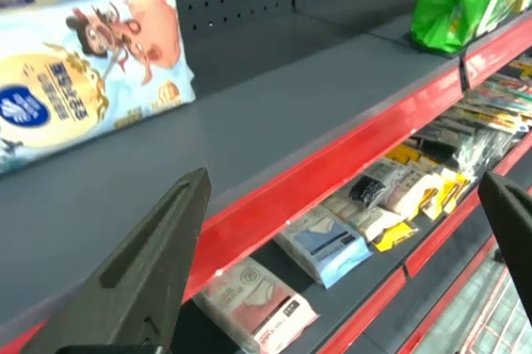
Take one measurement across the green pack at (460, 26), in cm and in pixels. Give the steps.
Actual size ≈ 11.2 cm
Edge pixels: (412, 26), (497, 26)
Size in the image = 497 − 412 = 85 px
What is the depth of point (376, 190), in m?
0.734
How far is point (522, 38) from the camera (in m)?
0.521
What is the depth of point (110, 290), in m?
0.080
